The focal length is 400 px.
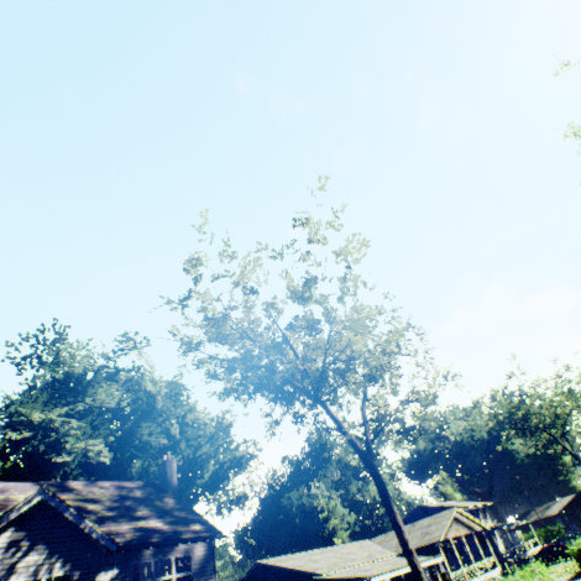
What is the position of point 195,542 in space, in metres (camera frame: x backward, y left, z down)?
(-17.50, 4.38, 11.80)

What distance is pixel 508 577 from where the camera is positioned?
49.1ft

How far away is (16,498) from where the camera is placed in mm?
17182

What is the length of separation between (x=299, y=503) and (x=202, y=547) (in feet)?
169

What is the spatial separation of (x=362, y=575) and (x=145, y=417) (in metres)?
36.4

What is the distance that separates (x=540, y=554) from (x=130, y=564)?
3853cm

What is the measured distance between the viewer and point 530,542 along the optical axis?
4940 cm

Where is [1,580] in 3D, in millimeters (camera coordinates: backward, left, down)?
(-12595, 9548, 9679)

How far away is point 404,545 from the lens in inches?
713

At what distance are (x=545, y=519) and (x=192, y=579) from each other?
284ft

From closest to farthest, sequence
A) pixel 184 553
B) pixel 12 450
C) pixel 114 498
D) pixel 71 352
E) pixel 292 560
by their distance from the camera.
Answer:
pixel 184 553
pixel 114 498
pixel 292 560
pixel 12 450
pixel 71 352

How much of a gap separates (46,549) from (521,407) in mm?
55438

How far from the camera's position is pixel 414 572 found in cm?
1737

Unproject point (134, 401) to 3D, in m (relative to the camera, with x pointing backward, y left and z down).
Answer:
(-52.27, 20.73, 15.12)

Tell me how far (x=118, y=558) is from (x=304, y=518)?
54.9 meters

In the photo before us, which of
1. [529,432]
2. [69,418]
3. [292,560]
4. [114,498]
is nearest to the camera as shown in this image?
[114,498]

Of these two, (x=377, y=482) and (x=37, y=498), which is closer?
(x=37, y=498)

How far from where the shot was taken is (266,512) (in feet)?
218

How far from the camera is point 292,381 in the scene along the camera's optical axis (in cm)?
2431

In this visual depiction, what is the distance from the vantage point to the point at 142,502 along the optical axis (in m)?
19.8

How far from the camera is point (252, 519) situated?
64.8 meters

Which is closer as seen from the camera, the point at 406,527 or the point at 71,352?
the point at 406,527

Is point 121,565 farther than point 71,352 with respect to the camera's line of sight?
No
